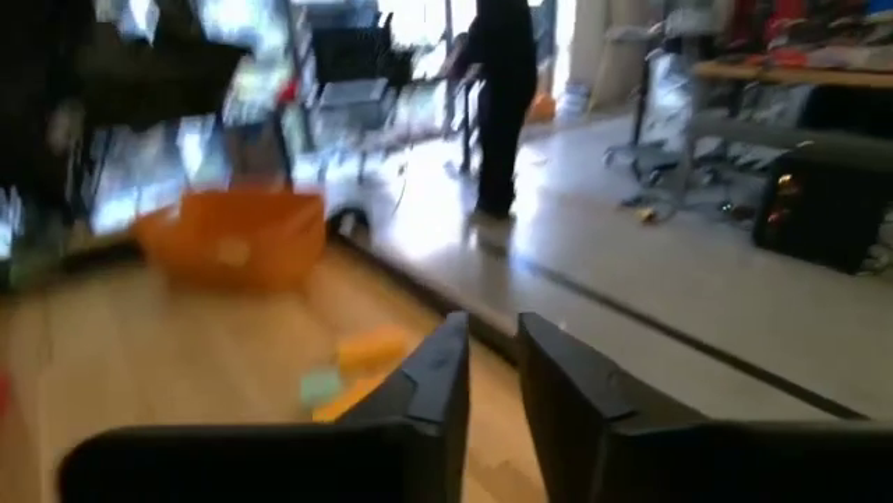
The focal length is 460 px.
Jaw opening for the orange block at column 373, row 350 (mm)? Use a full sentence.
The breadth of the orange block at column 373, row 350 is about 32 mm.
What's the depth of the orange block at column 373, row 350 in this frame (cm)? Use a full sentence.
From where the picture was taken, the orange block at column 373, row 350 is about 40.1 cm away.
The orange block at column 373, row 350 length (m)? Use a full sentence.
At its longest, the orange block at column 373, row 350 measures roughly 0.064 m.
